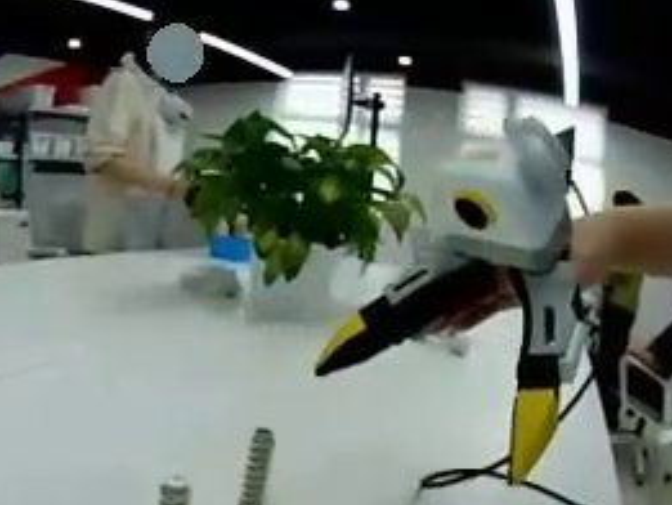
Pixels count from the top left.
The z-distance from the camera to the point at <395, 142> is 19.3 ft.
The segment joining the point at <395, 142> and the point at <9, 189> has a length of 12.8 ft.
The point at <248, 199> sits 2.7 ft from the camera.
For the point at <557, 47> versus the point at <408, 325>, closer to the camera is the point at <408, 325>.
The depth at the point at <341, 21> is 16.7 ft.
Between the point at <9, 189> and the point at <256, 354>, the nearer to the camera turns out to be the point at <256, 354>.
